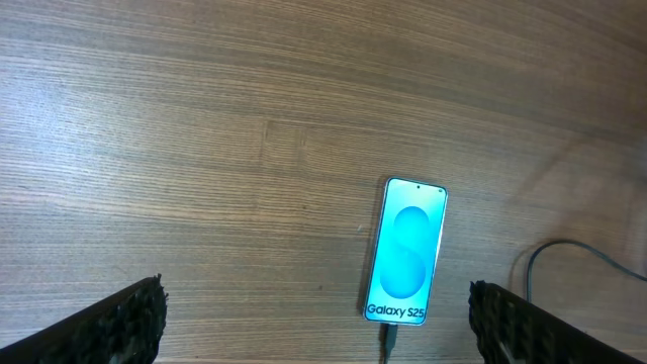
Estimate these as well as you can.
How far must the end effector move forward until its tips are level with the phone? Write numbers in words.
Twenty-one centimetres
Side offset from my fingertips to the phone? Write numbers in words.
Right: nine centimetres
